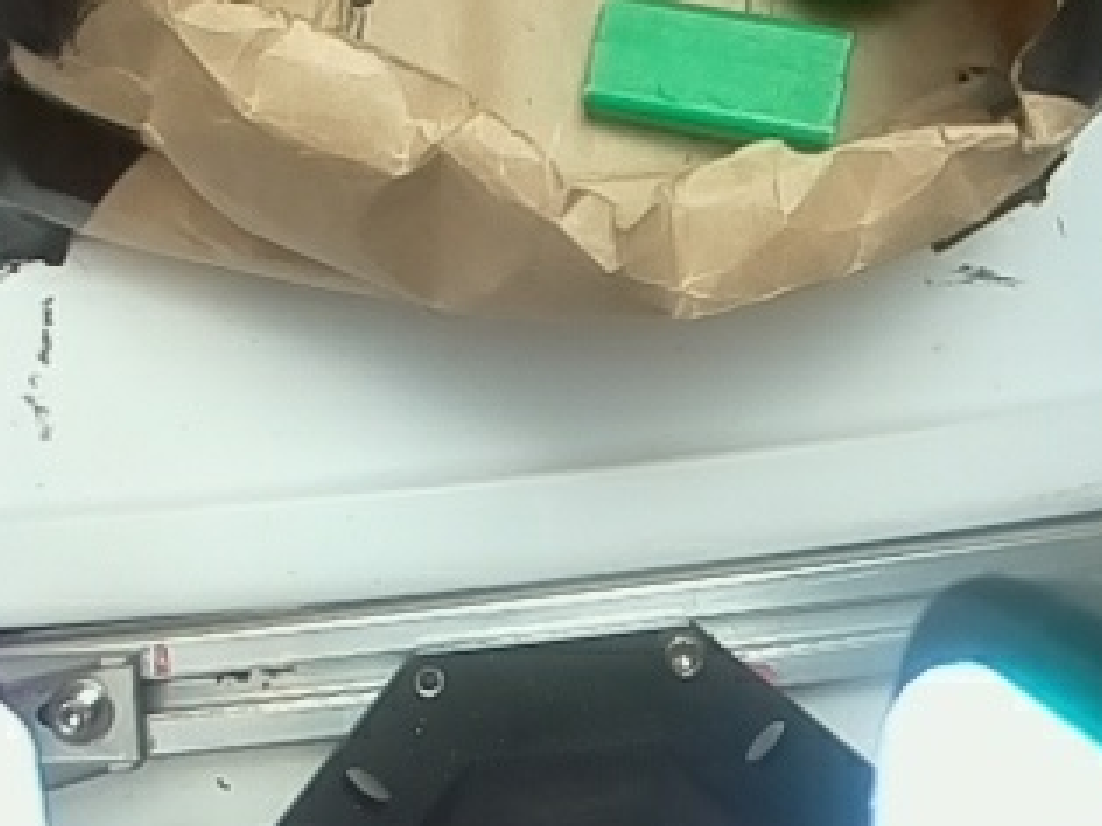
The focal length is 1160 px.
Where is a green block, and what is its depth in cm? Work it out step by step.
Location: (680, 68)
Edges: (594, 54), (846, 94)
Size in pixels = √((846 - 594)² + (94 - 54)²) = 255 px
Actual size ≈ 6.2 cm
Distance from the camera = focal length × actual size / size in pixels = 1160 × 6.2 / 255 = 28.2 cm
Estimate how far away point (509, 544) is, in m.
0.290
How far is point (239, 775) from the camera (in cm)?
28.7
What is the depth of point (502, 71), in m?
0.302
